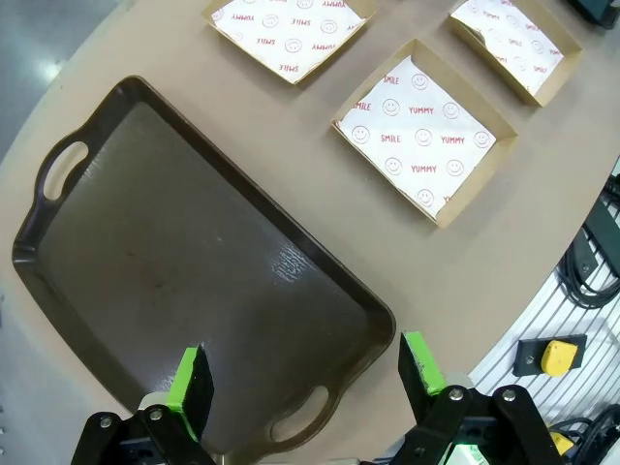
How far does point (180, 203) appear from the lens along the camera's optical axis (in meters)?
0.339

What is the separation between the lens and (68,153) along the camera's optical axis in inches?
13.62

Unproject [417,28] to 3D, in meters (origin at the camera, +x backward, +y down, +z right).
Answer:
(-0.329, -0.231, 0.119)

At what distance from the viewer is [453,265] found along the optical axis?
332 mm

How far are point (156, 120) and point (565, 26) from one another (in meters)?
0.537

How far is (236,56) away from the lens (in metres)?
0.338

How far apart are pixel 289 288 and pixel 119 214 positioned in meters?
0.201

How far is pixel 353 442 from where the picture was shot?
337 mm

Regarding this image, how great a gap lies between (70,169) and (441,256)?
0.428 m

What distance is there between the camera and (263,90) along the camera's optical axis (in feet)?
1.106

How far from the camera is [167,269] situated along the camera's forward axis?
0.342 metres

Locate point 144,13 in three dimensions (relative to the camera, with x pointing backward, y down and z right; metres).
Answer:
(-0.342, -0.281, -0.206)

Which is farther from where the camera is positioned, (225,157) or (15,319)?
(15,319)

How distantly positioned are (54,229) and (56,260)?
0.038 m

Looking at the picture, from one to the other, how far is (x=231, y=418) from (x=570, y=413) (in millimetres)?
601

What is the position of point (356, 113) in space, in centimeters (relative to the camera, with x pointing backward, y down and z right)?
(-32.8, -12.0, 4.6)

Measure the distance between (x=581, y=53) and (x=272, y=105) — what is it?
391 millimetres

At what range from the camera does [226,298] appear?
0.339 meters

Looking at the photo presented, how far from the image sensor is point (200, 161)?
33.8cm

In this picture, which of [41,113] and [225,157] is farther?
[41,113]

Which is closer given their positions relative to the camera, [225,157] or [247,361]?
[225,157]
